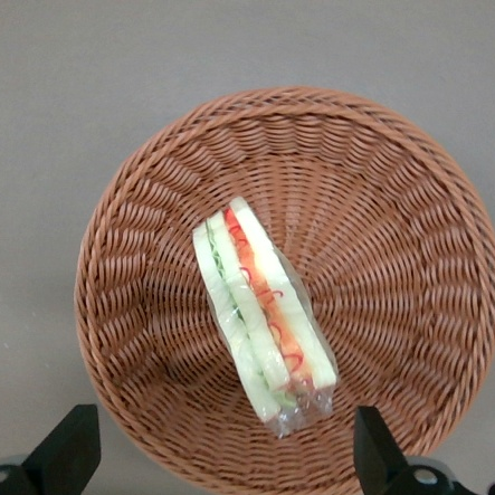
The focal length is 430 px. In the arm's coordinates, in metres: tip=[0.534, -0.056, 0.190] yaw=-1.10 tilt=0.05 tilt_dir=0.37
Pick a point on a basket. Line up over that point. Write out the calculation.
Basket: pixel (382, 279)
Going straight down, the gripper lands at: (238, 353)
Gap right in the picture ≈ 0.107 m
Gap up in the picture ≈ 0.027 m
Picture right, in the arm's axes = (cos(yaw), sin(yaw)) = (cos(-1.10), sin(-1.10)) = (0.454, -0.891)
Picture up, in the arm's axes = (-sin(yaw), cos(yaw)) = (0.891, 0.454)
Move = gap right × picture right + gap up × picture up = 0.107 × (0.454, -0.891) + 0.027 × (0.891, 0.454) = (0.073, -0.083) m
Goal = tip + move = (0.534, -0.056) + (0.073, -0.083) = (0.607, -0.139) m
Length of the move = √(0.073² + (-0.083)²) = 0.111 m
Lined up already (within 0.02 m)? 0.111 ≥ 0.02, so no
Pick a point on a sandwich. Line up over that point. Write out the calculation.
Sandwich: pixel (260, 321)
Going straight down, the gripper lands at: (238, 353)
Gap right in the picture ≈ 0.013 m
Gap up in the picture ≈ 0.016 m
Picture right, in the arm's axes = (cos(yaw), sin(yaw)) = (cos(-1.10), sin(-1.10)) = (0.454, -0.891)
Picture up, in the arm's axes = (-sin(yaw), cos(yaw)) = (0.891, 0.454)
Move = gap right × picture right + gap up × picture up = 0.013 × (0.454, -0.891) + 0.016 × (0.891, 0.454) = (0.020, -0.004) m
Goal = tip + move = (0.534, -0.056) + (0.020, -0.004) = (0.554, -0.060) m
Length of the move = √(0.020² + (-0.004)²) = 0.02040 m
Lined up already (within 0.02 m)? 0.02040 ≥ 0.02, so no
